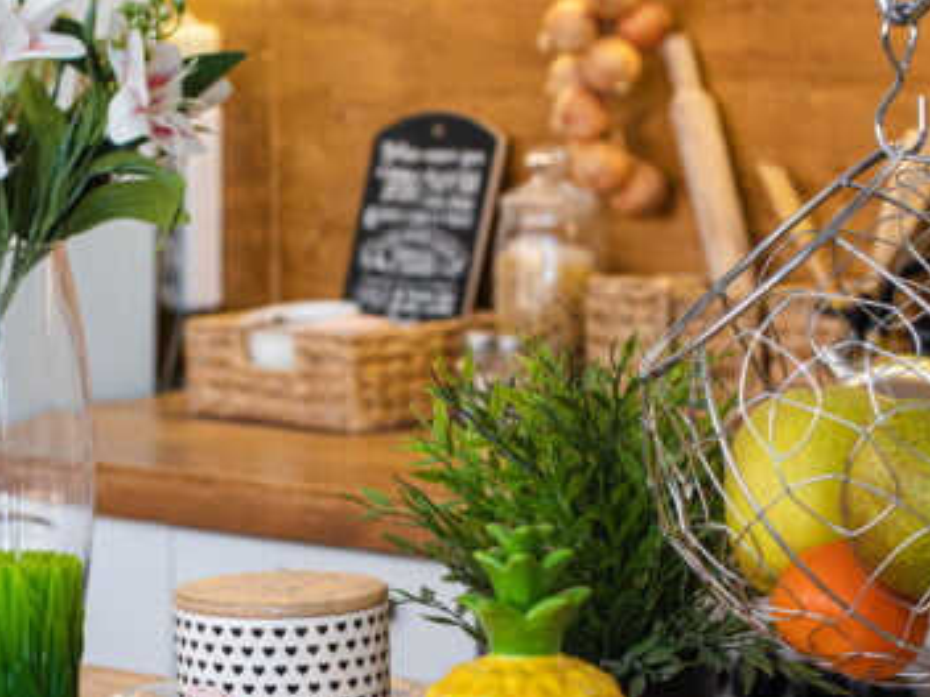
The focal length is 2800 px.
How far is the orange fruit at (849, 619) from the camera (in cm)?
124.8
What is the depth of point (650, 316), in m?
3.12
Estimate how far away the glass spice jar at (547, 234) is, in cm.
322.3
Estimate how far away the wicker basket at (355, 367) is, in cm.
322.3
